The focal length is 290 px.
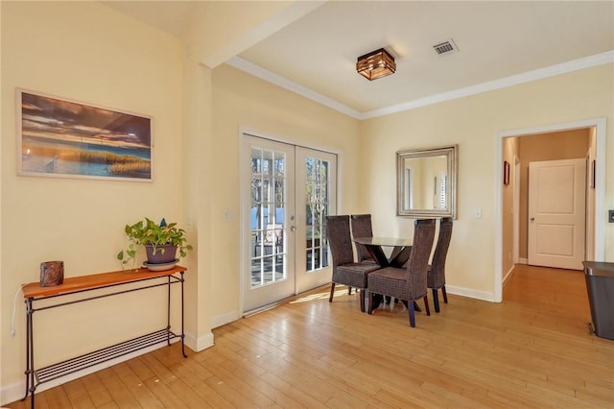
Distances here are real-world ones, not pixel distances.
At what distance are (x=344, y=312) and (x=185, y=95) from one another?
8.92ft

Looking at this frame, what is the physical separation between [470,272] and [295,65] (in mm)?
3337

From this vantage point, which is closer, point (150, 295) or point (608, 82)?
point (150, 295)

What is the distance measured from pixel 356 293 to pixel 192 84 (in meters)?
3.13

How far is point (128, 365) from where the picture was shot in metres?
2.23

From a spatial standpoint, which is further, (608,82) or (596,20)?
(608,82)

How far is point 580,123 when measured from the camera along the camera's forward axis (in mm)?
3059

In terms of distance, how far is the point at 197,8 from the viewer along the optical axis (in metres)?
2.37

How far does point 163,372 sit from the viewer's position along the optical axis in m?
2.12

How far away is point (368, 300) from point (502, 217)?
77.9 inches

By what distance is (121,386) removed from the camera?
197 centimetres

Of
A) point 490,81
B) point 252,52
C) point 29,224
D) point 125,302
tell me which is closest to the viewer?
point 29,224

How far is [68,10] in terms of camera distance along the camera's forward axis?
2.05m

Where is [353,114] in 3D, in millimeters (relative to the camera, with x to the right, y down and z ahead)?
(743, -1433, 4664)

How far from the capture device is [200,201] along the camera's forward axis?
2457 millimetres

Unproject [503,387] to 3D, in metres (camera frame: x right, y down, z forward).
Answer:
(1.31, 1.22, 1.95)

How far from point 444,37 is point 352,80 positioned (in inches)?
45.0

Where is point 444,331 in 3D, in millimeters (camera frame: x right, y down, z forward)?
(1311, 1211, 2781)

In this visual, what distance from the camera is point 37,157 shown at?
192 cm

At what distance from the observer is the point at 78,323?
82.9 inches

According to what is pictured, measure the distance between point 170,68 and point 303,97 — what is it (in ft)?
5.66

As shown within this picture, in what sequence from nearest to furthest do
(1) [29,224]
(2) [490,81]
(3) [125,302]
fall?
1. (1) [29,224]
2. (3) [125,302]
3. (2) [490,81]

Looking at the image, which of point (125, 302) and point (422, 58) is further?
point (422, 58)
